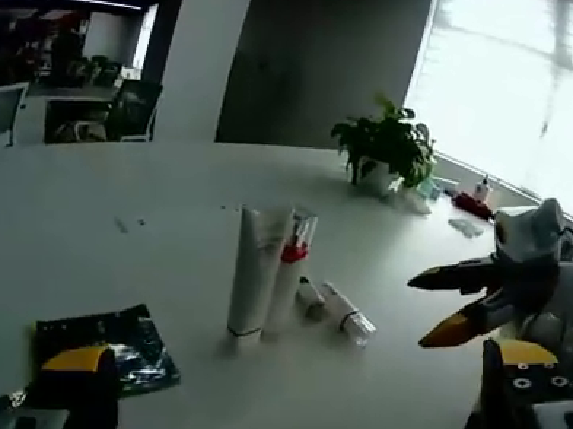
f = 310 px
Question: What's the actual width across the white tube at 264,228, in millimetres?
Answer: Probably around 41 mm.

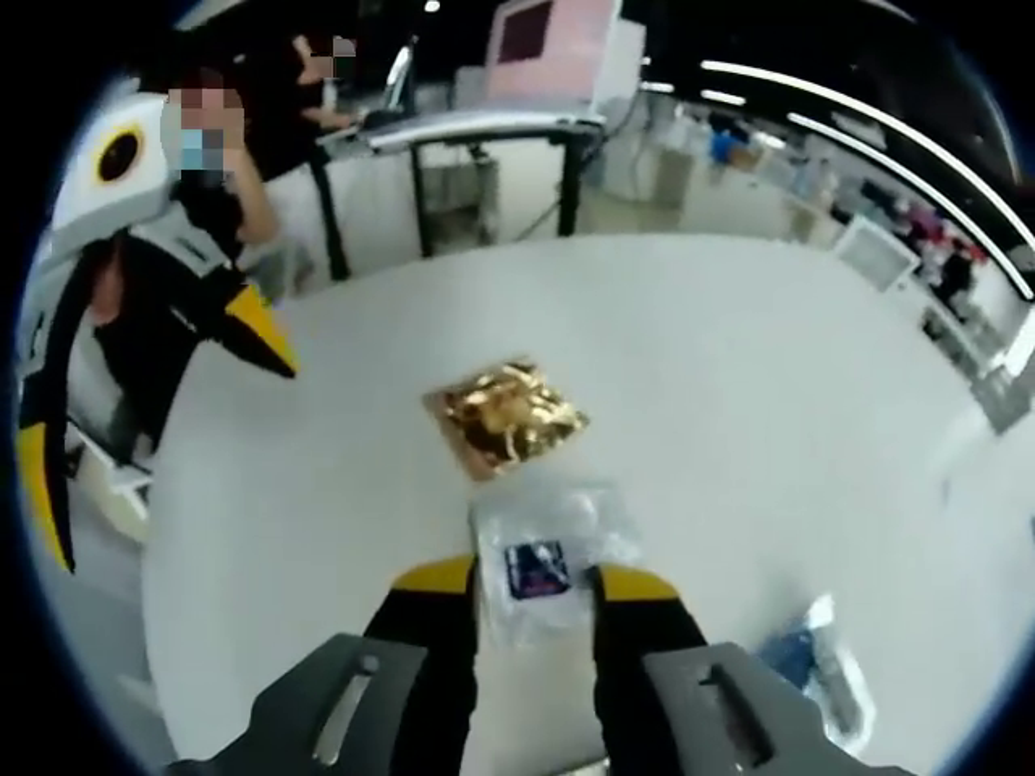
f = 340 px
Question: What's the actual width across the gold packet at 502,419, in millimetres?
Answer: Probably around 61 mm.

